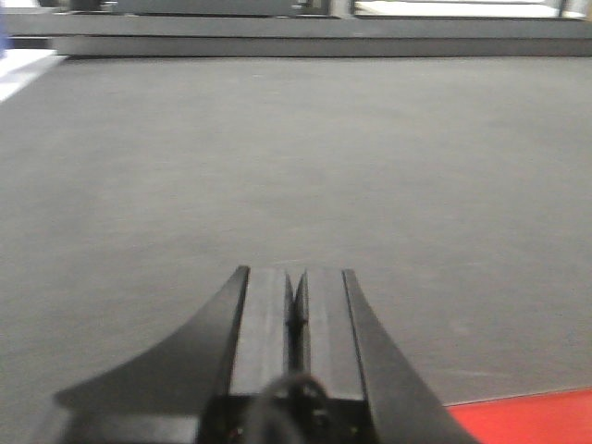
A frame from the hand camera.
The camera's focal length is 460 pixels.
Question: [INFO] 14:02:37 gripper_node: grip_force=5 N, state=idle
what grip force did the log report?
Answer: 5 N

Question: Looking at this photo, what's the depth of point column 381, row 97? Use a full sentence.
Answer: The z-distance from the camera to point column 381, row 97 is 75.2 centimetres.

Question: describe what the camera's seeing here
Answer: A gripper with grey fingers points out over a mostly bare grey surface, with a bright red patch at the bottom right and a grey rail-like edge along the top.

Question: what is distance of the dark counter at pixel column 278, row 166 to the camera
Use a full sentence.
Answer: Measured from the camera, the dark counter at pixel column 278, row 166 is 50.3 centimetres away.

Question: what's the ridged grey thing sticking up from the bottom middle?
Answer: the gripper's fingers

